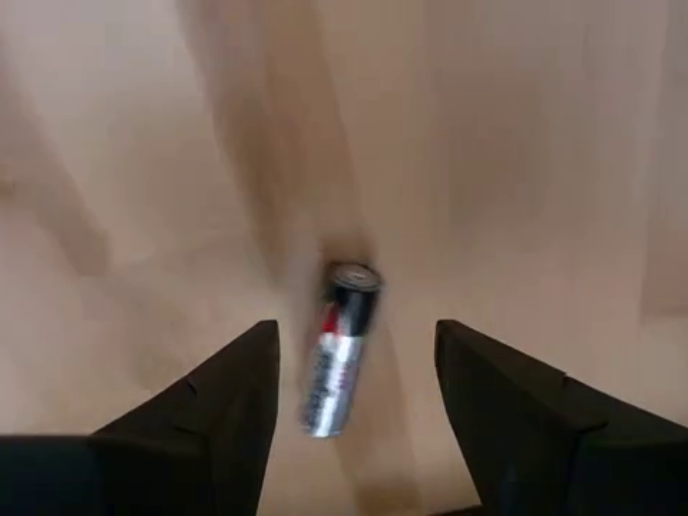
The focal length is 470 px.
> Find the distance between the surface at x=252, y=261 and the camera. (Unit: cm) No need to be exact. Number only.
12
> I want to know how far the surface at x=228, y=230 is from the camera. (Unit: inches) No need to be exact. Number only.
4
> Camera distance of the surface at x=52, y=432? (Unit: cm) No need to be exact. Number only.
14
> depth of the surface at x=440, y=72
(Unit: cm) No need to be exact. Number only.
10
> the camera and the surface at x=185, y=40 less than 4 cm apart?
no
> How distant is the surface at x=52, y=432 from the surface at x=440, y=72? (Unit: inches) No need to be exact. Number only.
6
